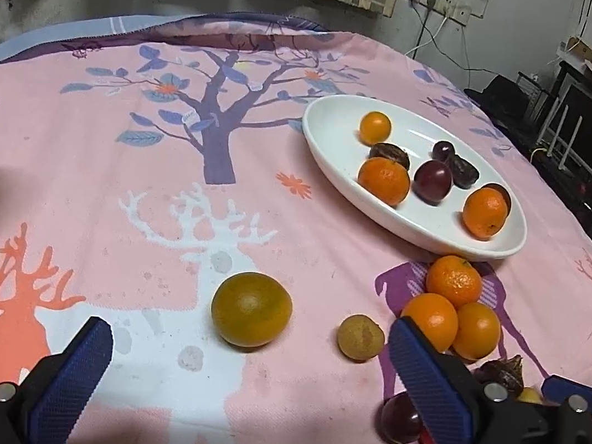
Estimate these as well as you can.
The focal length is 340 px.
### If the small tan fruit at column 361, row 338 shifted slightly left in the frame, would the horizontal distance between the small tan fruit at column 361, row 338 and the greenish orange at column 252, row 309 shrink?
Yes

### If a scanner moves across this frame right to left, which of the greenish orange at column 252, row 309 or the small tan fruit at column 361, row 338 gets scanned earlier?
The small tan fruit

